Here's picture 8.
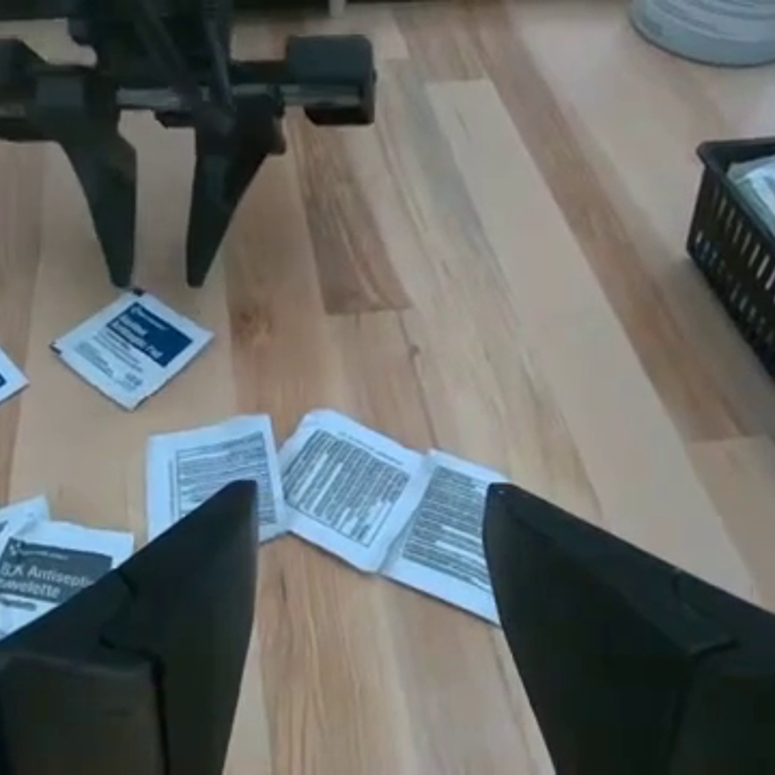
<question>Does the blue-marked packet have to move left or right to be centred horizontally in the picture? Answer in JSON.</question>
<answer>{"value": "right"}</answer>
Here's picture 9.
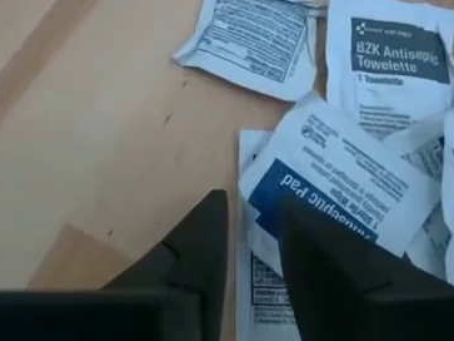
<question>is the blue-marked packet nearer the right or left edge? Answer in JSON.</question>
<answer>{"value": "right"}</answer>
